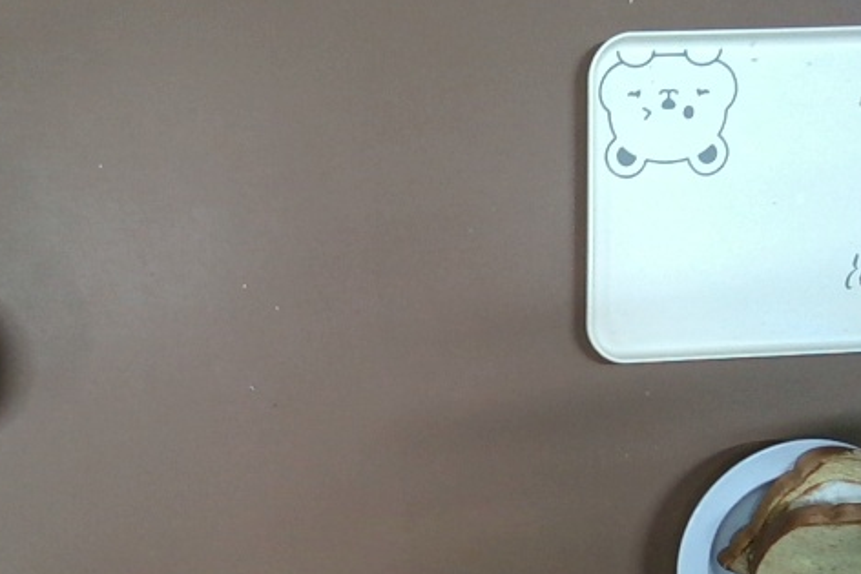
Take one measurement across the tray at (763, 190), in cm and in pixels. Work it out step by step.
Physical size ≈ 26.7 cm
Edges: (761, 31), (761, 356)
Size in pixels = 356 − 31 = 325 px
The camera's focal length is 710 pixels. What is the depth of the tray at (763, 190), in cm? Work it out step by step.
Depth = focal length × physical size / size in pixels = 710 × 26.7 / 325 = 58.3 cm
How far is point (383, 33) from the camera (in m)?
0.562
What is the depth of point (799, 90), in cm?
58.0
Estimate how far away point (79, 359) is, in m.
0.590
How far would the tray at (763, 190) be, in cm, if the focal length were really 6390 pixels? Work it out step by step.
Depth = focal length × physical size / size in pixels = 6390 × 26.7 / 325 = 525.0 cm
